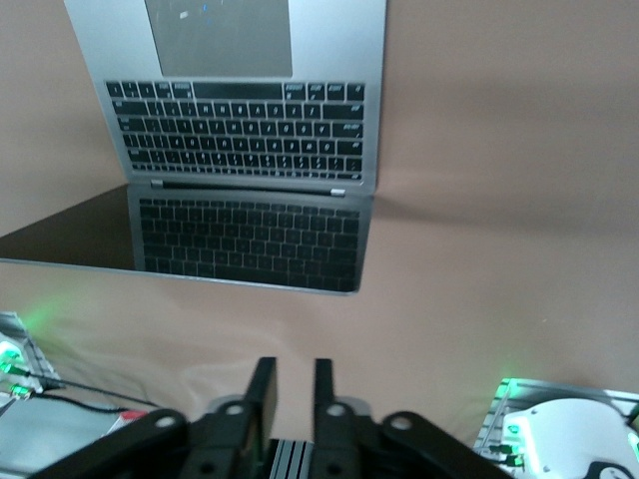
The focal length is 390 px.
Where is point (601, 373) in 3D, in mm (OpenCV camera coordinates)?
(387, 184, 529)

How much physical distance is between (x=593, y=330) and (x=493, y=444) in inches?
11.48

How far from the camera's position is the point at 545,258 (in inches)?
17.52

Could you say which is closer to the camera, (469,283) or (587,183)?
(587,183)

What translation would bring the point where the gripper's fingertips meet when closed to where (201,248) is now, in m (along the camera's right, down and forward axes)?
(-0.089, -0.053, 0.155)

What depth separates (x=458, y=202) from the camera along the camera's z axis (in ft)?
1.390

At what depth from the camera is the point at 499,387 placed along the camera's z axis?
22.71 inches

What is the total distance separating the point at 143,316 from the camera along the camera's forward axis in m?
0.622

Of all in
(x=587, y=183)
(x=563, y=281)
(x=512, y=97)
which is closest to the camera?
(x=512, y=97)

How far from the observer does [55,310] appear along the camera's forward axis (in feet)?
2.149

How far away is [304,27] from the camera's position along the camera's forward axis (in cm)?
34.5

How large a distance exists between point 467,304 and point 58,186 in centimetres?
55.6

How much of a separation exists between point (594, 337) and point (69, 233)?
61.5 centimetres

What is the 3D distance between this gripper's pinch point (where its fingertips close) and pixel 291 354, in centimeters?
46.7

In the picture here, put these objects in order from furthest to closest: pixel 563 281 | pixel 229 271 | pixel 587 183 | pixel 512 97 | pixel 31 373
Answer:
pixel 31 373 > pixel 563 281 > pixel 587 183 > pixel 512 97 > pixel 229 271

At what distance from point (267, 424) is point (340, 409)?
3.8 centimetres

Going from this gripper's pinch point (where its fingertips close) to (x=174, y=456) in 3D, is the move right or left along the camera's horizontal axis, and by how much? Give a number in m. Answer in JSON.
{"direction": "left", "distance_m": 0.030}

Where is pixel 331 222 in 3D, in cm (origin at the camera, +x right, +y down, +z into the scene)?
(0.9, -1.8, 36.7)

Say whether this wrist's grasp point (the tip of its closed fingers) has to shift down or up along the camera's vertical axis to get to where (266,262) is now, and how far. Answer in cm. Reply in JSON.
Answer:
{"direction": "up", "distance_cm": 4.3}

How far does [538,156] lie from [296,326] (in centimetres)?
38.3

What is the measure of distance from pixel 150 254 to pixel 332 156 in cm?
20.7

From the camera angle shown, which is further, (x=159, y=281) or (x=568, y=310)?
(x=159, y=281)

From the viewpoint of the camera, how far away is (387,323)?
1.778 ft

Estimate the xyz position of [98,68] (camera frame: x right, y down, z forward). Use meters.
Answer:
(-0.233, -0.180, 0.398)

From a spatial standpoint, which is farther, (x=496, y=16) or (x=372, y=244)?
(x=372, y=244)

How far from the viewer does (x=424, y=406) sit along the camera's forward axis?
0.629 meters

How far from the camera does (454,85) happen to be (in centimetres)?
35.9
